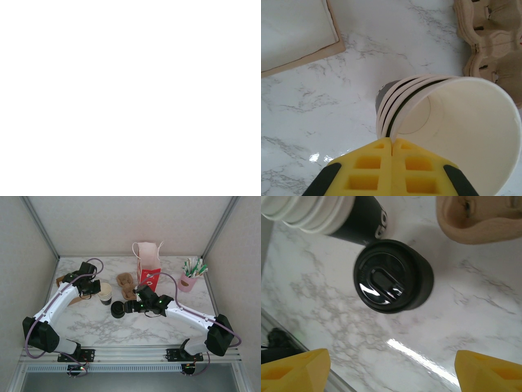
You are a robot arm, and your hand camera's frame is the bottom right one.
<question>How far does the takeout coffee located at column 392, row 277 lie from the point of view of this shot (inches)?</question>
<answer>6.9</answer>
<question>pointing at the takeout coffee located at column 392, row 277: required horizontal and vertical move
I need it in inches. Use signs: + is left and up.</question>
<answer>(0.0, 0.7)</answer>
